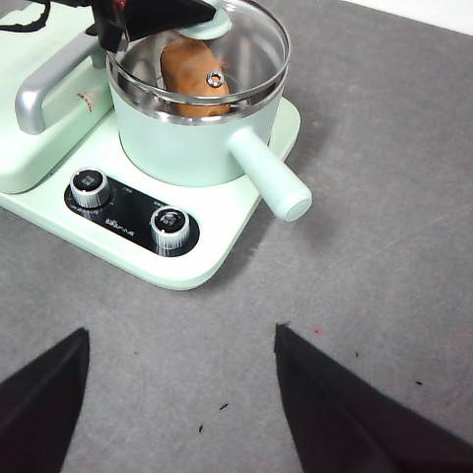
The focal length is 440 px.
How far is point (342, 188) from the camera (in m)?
0.490
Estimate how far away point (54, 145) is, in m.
0.417
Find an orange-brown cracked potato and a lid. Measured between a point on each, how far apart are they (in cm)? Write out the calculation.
Orange-brown cracked potato: at (186, 61), depth ≈ 38.1 cm
Lid: at (210, 71), depth ≈ 37.5 cm
Offset in the image plane ≈ 2.2 cm
Depth offset = 38.1 − 37.5 = 0.6 cm
Distance = √(offset in the image plane² + depth offset²) = √(2.2² + 0.6²) = 2.3 cm
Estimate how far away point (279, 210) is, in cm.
33.7
